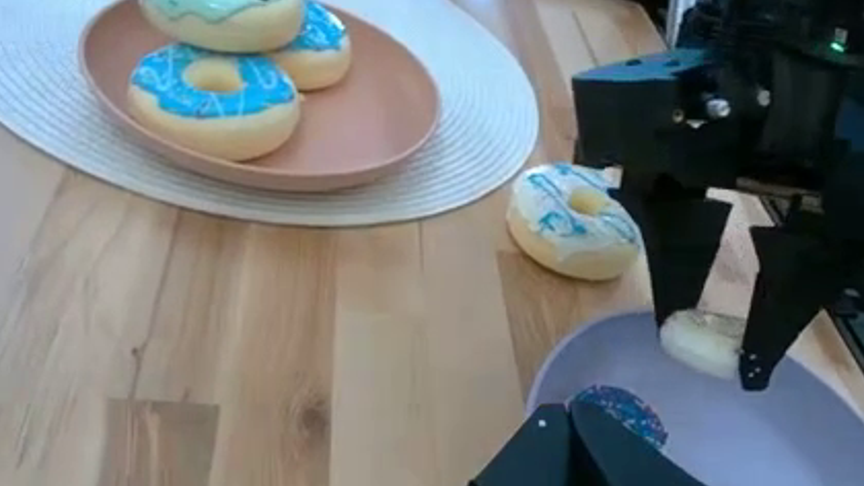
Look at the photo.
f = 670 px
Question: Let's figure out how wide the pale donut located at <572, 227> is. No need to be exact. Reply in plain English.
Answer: The pale donut located at <572, 227>: about 81 mm.

